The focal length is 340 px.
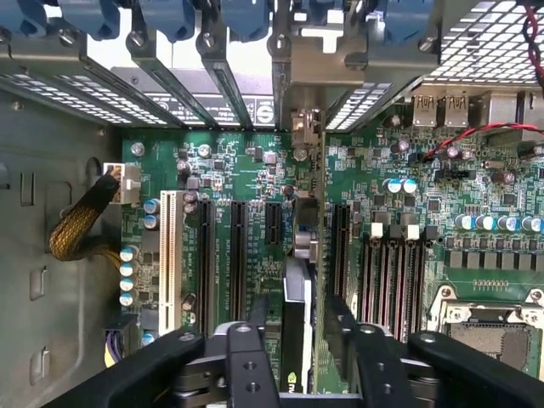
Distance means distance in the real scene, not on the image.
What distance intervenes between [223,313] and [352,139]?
132 mm

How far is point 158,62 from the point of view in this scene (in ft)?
0.32

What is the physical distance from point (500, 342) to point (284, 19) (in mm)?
222

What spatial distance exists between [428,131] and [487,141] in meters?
0.04

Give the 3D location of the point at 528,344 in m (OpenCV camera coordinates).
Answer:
(0.157, 0.084, 0.203)

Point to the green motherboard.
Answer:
[239, 170]

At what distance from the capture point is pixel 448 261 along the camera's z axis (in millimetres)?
201

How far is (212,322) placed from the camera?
205mm

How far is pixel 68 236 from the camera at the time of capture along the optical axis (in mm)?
139

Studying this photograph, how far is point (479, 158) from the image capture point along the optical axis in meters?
0.20

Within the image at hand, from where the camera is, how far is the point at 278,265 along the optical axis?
0.677 ft

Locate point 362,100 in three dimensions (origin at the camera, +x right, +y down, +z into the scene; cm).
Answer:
(3.5, -4.1, 12.8)

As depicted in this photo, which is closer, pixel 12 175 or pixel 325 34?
pixel 325 34

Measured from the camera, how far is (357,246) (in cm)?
20.4

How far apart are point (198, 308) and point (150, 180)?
0.08 metres

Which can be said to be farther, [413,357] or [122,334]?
[122,334]

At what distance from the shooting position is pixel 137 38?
3.63 inches

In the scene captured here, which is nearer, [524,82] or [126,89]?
[126,89]
